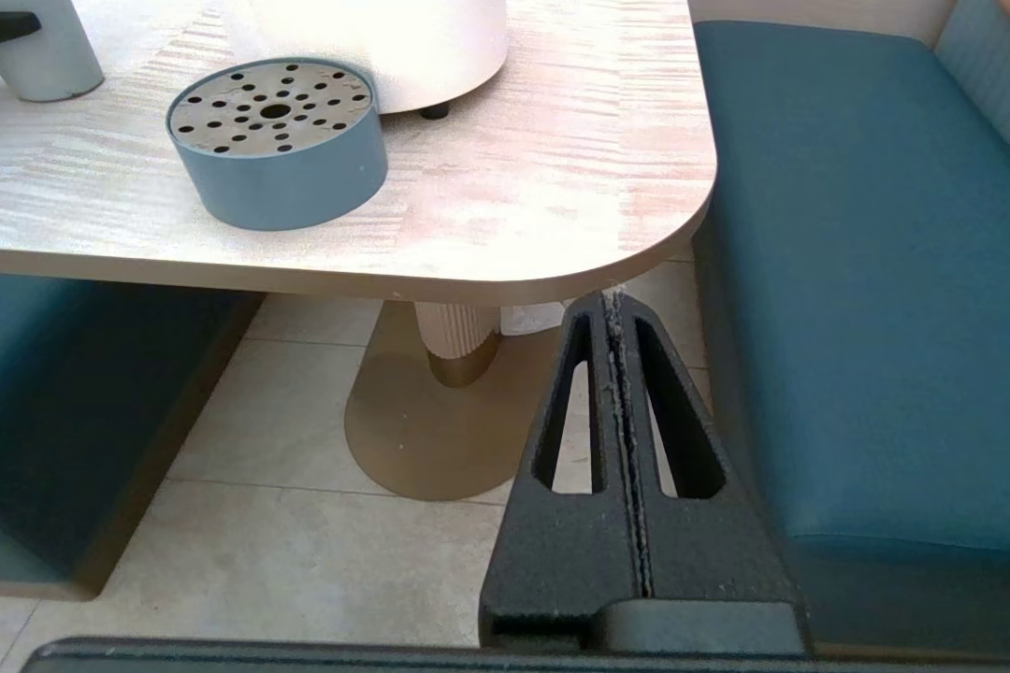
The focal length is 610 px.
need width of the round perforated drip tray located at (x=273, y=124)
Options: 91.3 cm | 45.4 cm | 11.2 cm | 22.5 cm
11.2 cm
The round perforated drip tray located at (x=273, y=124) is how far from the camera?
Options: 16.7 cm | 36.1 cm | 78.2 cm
36.1 cm
